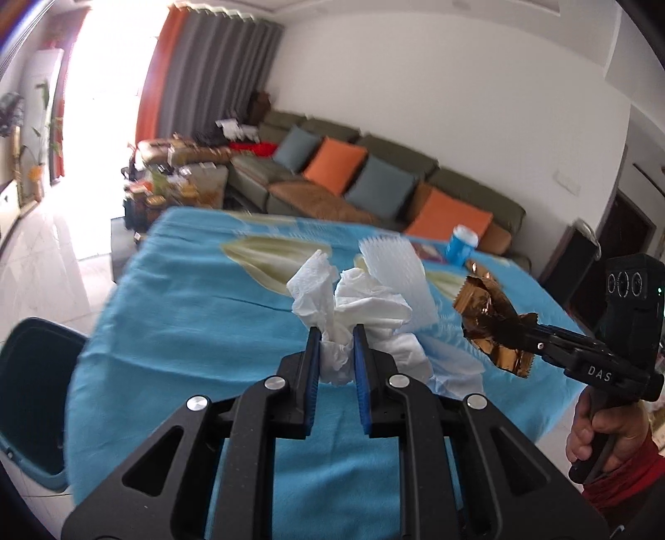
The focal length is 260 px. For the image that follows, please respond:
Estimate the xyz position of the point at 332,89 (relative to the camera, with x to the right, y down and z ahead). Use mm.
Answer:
(-30, -1979, 2323)

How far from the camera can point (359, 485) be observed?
5.14 inches

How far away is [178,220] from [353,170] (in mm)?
1672

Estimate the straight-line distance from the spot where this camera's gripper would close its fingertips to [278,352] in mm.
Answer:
105

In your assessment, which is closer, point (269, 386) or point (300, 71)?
point (269, 386)

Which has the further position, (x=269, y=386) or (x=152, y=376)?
(x=152, y=376)

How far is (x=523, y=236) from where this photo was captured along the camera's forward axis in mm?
1455

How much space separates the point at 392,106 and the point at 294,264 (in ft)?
7.345

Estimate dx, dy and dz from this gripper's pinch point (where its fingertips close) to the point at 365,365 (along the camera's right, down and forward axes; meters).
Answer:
(0.012, 0.002, -0.039)

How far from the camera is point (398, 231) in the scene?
5.042 ft

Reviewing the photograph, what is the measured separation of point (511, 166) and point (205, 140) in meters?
2.817

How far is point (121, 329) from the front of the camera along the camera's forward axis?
0.162 m

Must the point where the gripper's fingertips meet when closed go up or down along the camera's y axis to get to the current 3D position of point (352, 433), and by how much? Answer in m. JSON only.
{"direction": "down", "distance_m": 0.094}

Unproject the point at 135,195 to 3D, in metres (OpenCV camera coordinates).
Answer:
(-0.829, -0.302, 0.791)

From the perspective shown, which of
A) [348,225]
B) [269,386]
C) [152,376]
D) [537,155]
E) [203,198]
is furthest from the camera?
[537,155]

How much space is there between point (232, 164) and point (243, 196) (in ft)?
1.201

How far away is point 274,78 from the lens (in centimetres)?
290.5

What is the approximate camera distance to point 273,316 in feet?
0.816

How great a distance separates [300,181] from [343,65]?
1.601m

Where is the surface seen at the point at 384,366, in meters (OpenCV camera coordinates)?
(0.019, 0.038, 0.093)

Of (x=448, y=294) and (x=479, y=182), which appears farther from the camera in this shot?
(x=479, y=182)

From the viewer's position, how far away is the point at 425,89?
168.0 cm

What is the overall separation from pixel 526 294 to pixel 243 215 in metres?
0.684

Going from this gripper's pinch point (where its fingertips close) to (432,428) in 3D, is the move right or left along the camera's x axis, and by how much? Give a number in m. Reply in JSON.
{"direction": "right", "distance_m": 0.027}

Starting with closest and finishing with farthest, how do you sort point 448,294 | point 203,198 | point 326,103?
point 448,294 < point 203,198 < point 326,103

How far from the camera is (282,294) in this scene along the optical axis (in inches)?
11.01

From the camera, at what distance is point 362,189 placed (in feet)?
5.741
